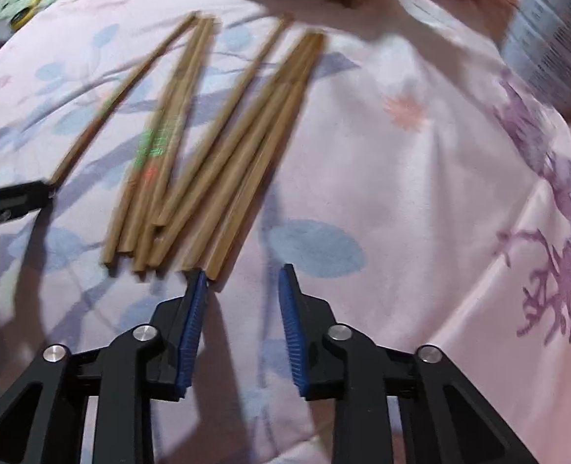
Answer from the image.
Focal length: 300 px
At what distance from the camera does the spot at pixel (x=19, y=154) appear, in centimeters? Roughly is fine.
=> 14
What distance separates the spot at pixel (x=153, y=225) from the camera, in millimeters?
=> 133
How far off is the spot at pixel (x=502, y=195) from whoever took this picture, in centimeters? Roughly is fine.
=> 16
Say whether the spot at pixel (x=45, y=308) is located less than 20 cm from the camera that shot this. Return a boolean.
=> True
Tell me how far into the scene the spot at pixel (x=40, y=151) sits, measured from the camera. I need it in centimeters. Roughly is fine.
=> 15
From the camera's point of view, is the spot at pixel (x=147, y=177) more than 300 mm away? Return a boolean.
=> False
